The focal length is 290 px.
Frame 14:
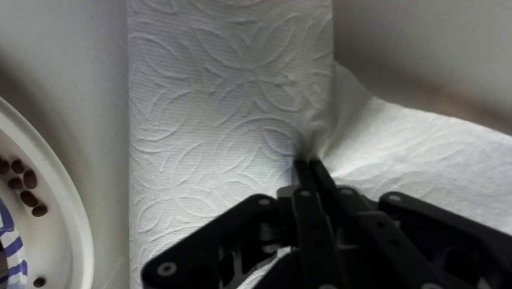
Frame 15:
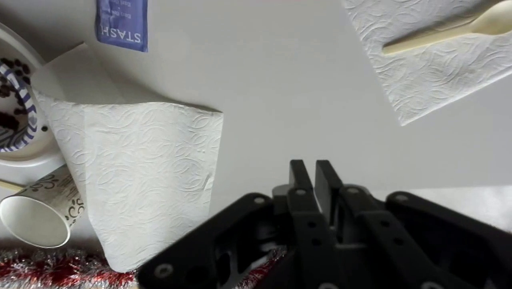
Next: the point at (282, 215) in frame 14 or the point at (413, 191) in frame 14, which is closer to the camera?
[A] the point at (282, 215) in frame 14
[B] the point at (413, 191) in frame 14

A

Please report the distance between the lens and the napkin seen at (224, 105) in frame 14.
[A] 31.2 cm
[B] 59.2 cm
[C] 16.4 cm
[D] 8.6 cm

C

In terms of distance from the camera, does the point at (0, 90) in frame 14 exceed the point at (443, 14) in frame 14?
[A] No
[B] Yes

B

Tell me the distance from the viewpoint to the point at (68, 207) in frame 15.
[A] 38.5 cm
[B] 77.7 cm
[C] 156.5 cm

A

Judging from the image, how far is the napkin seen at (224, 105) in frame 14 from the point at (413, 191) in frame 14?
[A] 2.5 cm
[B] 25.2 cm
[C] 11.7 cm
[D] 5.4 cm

C

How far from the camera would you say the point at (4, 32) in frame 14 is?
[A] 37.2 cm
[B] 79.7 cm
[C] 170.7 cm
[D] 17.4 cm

D

